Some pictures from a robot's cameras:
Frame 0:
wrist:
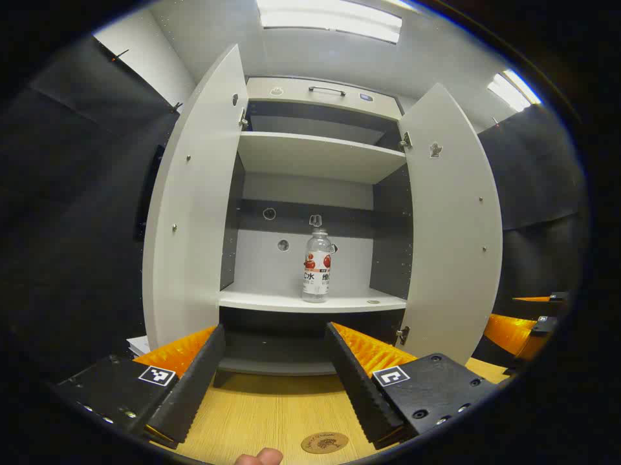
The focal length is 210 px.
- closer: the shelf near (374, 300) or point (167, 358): point (167, 358)
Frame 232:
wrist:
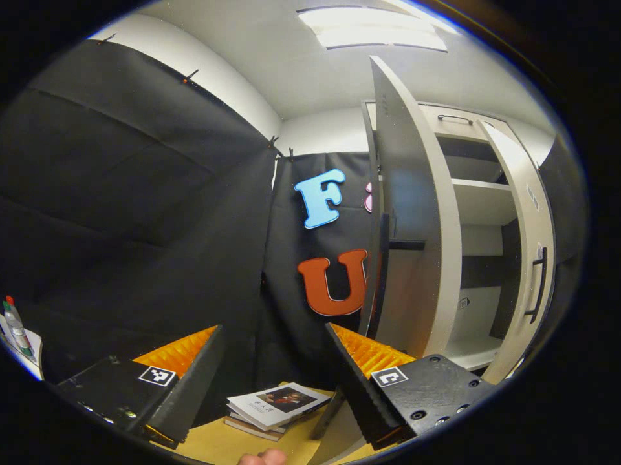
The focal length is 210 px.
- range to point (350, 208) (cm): 100
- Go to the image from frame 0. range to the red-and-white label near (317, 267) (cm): 46
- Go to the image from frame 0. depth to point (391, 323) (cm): 49
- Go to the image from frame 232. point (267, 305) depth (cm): 98
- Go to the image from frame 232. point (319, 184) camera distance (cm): 108
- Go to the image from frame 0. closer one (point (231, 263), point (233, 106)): point (233, 106)
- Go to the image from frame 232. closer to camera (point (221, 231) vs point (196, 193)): point (196, 193)
